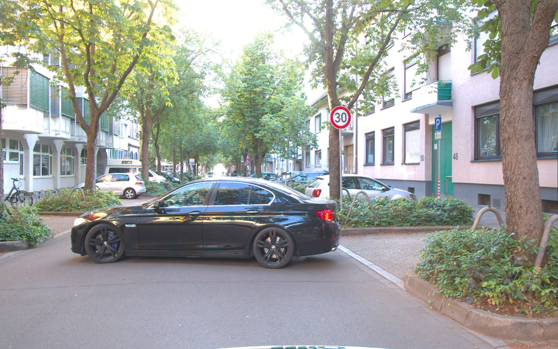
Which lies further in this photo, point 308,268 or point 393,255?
point 393,255

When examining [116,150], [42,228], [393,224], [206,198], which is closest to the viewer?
[206,198]

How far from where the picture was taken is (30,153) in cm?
2655

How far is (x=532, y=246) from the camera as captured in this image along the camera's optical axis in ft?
16.4

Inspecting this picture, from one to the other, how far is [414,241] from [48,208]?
1294 centimetres

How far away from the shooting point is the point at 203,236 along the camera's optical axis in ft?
25.7

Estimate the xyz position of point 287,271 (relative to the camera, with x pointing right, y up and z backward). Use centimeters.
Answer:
(7, -152, -748)

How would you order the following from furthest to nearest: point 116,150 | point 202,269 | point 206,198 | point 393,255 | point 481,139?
point 116,150 → point 481,139 → point 393,255 → point 206,198 → point 202,269

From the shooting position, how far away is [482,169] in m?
16.5

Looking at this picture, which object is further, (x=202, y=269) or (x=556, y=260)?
(x=202, y=269)

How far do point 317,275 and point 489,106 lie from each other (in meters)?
11.8

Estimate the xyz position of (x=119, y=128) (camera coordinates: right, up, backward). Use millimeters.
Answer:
(-15532, 3925, -44374)

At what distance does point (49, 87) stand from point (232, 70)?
1103 centimetres

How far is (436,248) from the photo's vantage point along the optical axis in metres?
6.01

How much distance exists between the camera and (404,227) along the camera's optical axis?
11.9m

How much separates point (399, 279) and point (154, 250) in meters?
4.01

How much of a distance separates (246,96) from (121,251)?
106 feet

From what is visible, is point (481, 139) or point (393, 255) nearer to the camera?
point (393, 255)

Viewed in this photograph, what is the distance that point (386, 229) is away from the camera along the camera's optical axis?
1183 cm

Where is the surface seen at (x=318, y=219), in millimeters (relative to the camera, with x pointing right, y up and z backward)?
(565, -743, -7696)

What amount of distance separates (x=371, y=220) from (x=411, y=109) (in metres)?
11.8

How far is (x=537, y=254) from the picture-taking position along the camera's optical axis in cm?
516

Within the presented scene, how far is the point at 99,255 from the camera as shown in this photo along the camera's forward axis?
800 cm
